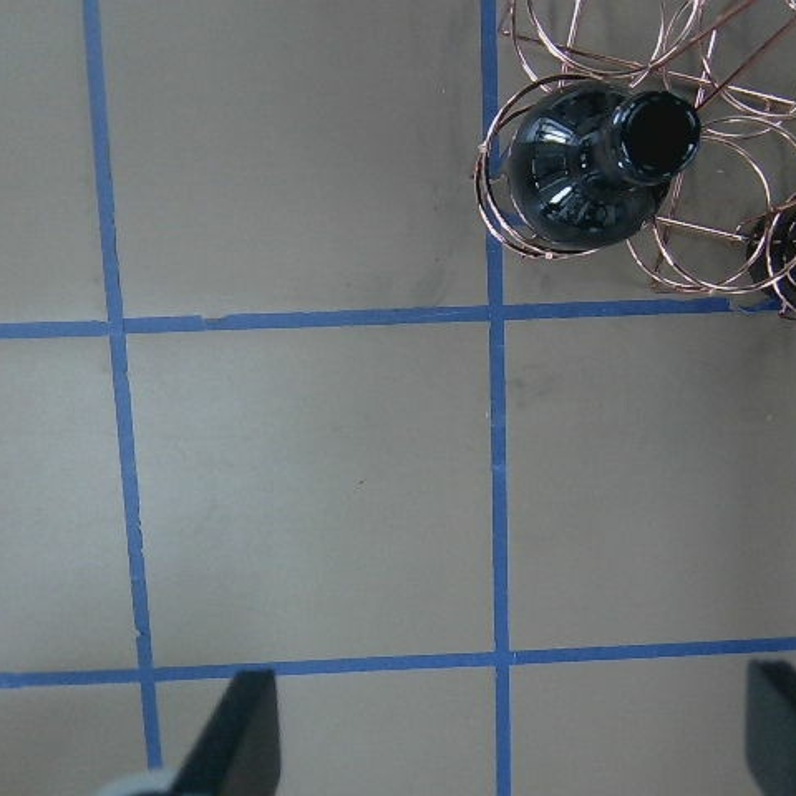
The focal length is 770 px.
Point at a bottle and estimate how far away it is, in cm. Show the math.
Pixel: (587, 191)
Endpoints: (527, 111), (660, 201)
Size in pixels = sqrt((660 - 527)^2 + (201 - 111)^2) = 161 px
Physical size: about 7.1 cm
Depth = focal length * physical size / size in pixels = 770 * 7.1 / 161 = 34.0 cm
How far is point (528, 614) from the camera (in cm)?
53.2
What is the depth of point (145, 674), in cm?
53.0
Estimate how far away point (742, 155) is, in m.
0.485
